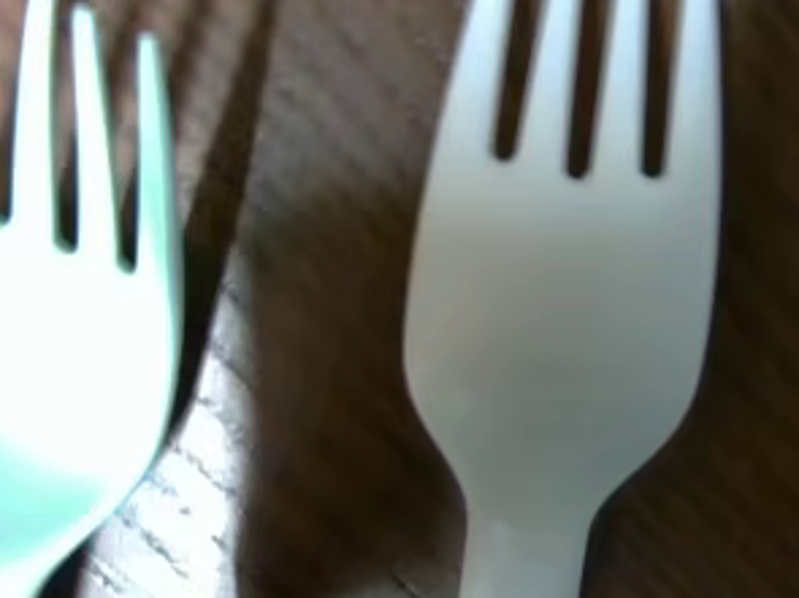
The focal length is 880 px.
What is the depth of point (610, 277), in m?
0.08
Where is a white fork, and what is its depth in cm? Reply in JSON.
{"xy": [562, 280], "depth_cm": 7.7}
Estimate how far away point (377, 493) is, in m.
0.09
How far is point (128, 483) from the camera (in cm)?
8.8
